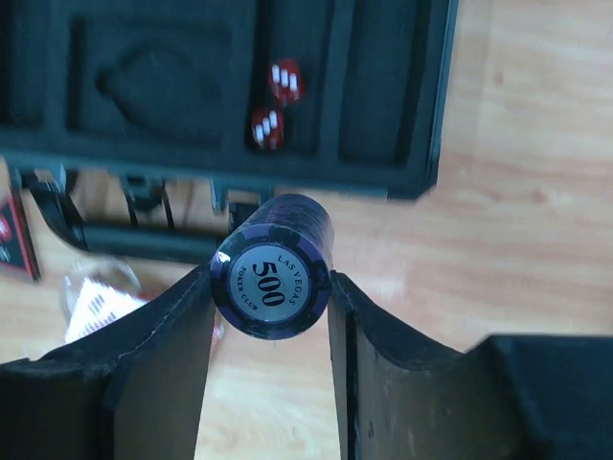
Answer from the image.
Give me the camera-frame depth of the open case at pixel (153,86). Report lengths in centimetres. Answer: Roughly 24.2 centimetres.
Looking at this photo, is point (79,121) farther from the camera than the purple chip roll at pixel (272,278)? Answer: Yep.
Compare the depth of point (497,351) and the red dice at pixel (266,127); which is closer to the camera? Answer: Point (497,351).
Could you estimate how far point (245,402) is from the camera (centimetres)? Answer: Roughly 29.3 centimetres.
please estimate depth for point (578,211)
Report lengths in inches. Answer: Roughly 11.2 inches.
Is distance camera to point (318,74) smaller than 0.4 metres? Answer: Yep.
